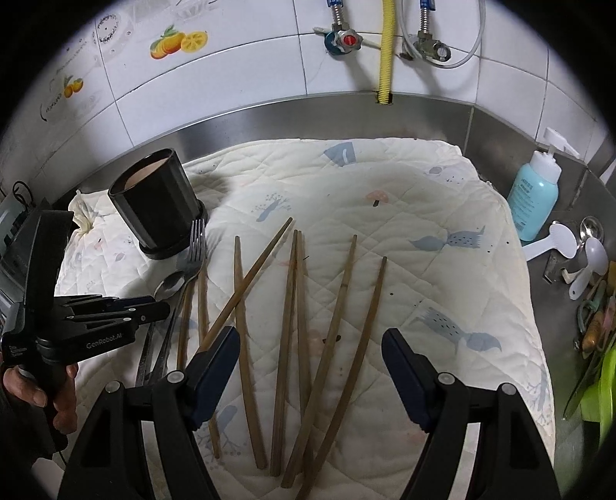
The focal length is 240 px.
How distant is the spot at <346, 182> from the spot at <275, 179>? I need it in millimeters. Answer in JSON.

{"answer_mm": 109}

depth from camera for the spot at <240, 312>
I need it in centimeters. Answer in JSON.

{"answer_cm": 20.6}

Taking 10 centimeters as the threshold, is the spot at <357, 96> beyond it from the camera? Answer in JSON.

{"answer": true}

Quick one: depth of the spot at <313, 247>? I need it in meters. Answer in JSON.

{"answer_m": 0.249}

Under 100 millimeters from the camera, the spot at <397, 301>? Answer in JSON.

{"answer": false}

